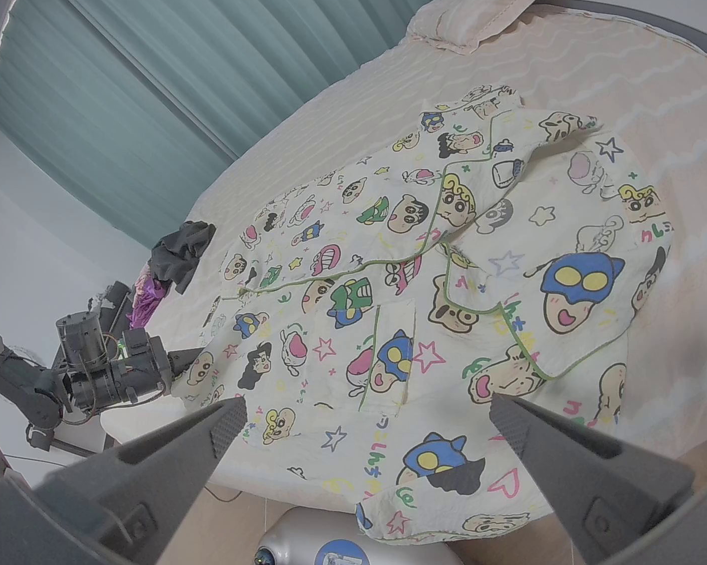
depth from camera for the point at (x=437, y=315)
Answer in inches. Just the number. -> 7.5
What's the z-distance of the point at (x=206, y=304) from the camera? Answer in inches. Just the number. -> 19.7
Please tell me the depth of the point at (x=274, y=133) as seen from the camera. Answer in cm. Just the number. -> 115.5
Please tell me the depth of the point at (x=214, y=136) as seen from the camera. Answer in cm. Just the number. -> 148.4
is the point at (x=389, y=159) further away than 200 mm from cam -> Yes
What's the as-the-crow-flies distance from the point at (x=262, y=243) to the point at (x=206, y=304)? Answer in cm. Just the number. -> 18.3
